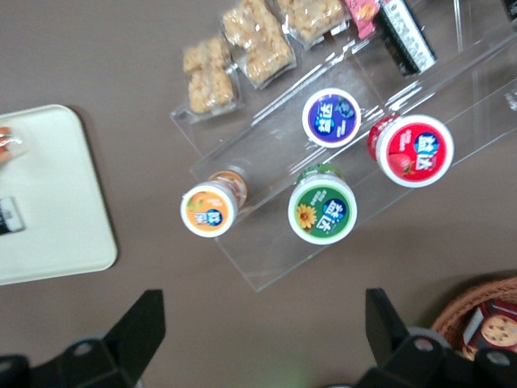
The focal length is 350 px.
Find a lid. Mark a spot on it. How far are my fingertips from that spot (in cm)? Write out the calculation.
Where the fingertips would meet: pixel (268, 292), depth: about 15.5 cm
Lid: pixel (332, 113), depth: about 31.6 cm
Forward = object depth - fingertip depth = 31.6 - 15.5 = 16.1 cm
Right of the fingertips: about 4.9 cm
Down from the fingertips: about -10.9 cm
Straight-line distance = sqrt(forward^2 + right^2 + down^2) = sqrt(16.1^2 + 4.9^2 + (-10.9)^2) = 20.1 cm
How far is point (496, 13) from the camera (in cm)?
44.1
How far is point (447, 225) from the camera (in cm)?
49.9
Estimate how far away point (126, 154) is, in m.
0.519
